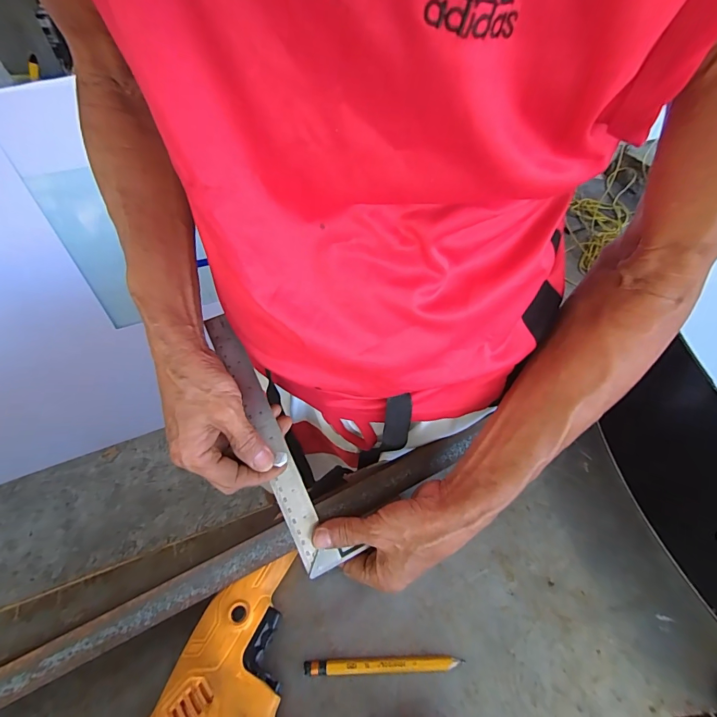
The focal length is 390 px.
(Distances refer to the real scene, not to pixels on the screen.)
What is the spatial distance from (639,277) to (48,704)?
1.809 ft

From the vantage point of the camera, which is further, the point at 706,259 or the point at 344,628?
the point at 344,628

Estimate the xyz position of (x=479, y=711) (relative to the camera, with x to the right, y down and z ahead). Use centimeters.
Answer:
(9.5, 27.8, 30.8)

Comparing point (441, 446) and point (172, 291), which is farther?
point (441, 446)

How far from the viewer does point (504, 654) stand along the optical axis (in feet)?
1.080

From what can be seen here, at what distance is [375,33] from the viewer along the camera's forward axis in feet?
0.439

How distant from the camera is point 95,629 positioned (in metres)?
0.307

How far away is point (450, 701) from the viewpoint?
311mm

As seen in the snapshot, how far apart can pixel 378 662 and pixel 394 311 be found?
0.947 feet

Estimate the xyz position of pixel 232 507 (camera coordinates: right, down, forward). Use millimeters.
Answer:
(-373, 443, 1157)

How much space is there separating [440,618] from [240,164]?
38.3 cm

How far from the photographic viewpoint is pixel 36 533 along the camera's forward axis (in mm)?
1109

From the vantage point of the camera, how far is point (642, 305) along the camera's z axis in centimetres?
26.4

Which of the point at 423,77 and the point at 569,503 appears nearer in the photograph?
the point at 423,77

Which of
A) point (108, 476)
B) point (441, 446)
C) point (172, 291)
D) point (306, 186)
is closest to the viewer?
point (306, 186)

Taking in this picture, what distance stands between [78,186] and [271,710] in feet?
3.972

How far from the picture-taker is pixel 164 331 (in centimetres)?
30.5

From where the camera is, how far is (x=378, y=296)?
0.249m

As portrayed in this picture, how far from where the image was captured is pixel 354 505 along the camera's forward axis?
14.17 inches

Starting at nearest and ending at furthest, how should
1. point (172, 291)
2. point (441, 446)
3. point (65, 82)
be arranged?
point (172, 291) → point (441, 446) → point (65, 82)

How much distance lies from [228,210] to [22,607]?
0.410m

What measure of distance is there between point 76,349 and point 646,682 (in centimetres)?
147.5

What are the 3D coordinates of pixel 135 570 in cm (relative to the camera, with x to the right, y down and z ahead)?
(-21.4, 20.3, 37.4)
